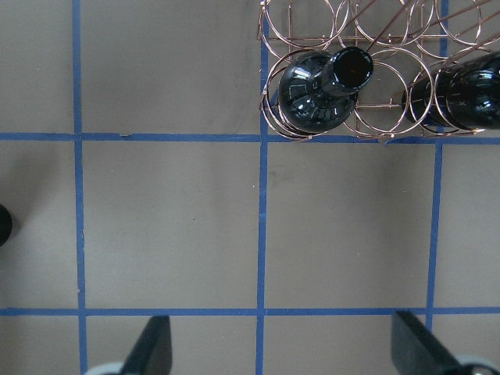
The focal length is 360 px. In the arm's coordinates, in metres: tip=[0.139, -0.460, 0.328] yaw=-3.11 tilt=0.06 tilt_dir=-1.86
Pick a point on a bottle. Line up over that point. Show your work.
Bottle: at (322, 82)
Spot straight below the gripper: (256, 223)
Gap right in the image ≈ 0.043 m
Gap up in the image ≈ 0.132 m
Image right, in the arm's axes = (cos(yaw), sin(yaw)) = (cos(-3.11), sin(-3.11)) = (-1.000, -0.032)
Image up, in the arm's axes = (-sin(yaw), cos(yaw)) = (0.032, -1.000)
Move = gap right · image right + gap up · image up = 0.043 · (-1.000, -0.032) + 0.132 · (0.032, -1.000) = (-0.039, -0.133) m
New position = tip + move = (0.139, -0.460) + (-0.039, -0.133) = (0.100, -0.593) m
Distance to move = √((-0.039)² + (-0.133)²) = 0.139 m
Lined up before the move (within 0.02 m)? 0.139 ≥ 0.02, so no
